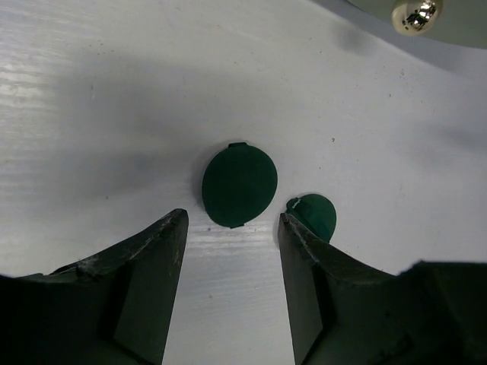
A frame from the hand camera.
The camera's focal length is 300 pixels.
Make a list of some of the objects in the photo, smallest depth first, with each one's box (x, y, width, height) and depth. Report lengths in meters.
- grey object with metal knob: [348, 0, 139, 49]; 0.163 m
- dark green round object: [202, 143, 76, 85]; 0.186 m
- dark green round object: [286, 194, 50, 49]; 0.223 m

